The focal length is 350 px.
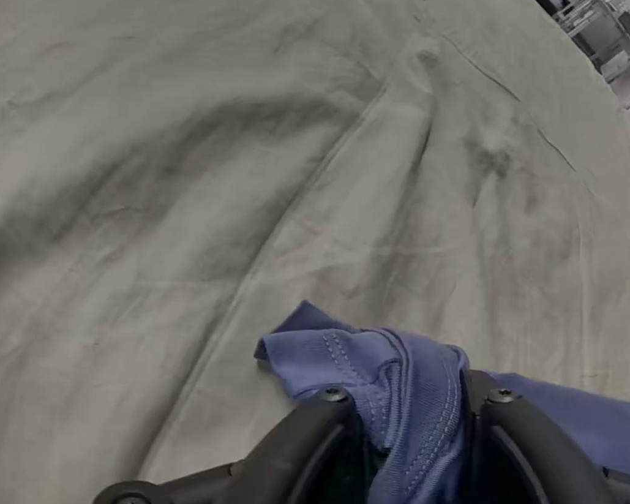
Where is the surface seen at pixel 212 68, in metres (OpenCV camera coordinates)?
(-0.046, -0.073, 0.130)

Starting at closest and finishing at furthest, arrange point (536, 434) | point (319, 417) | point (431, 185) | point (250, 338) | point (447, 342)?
point (536, 434) → point (319, 417) → point (250, 338) → point (447, 342) → point (431, 185)

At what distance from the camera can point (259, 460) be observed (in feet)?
0.22

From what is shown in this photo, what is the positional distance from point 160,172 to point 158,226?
0.061 ft

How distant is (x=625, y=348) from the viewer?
0.669 ft

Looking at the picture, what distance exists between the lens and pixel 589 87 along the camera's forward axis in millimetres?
479

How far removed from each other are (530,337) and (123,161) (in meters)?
0.20

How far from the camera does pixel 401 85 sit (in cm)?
17.8

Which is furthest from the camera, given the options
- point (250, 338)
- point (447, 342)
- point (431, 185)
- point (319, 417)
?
point (431, 185)

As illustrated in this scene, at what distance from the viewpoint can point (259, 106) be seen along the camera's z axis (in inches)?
5.24

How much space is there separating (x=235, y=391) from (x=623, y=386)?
0.920 ft

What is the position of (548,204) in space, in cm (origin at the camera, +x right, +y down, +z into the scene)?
(16.8, -3.4, 21.1)

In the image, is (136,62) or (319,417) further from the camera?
(136,62)

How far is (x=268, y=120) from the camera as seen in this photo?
0.13 m

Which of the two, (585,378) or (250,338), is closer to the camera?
(250,338)

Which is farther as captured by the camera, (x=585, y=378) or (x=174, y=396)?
(x=585, y=378)

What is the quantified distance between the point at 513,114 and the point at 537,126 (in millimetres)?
40

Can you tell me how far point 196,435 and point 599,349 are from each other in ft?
0.83

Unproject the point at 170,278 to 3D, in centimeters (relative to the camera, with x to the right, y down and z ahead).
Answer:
(-4.3, 0.8, 9.9)

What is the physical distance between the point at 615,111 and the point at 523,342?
793 mm

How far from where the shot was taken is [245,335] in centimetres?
10.2

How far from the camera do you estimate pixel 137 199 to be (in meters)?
0.10

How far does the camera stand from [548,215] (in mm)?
206
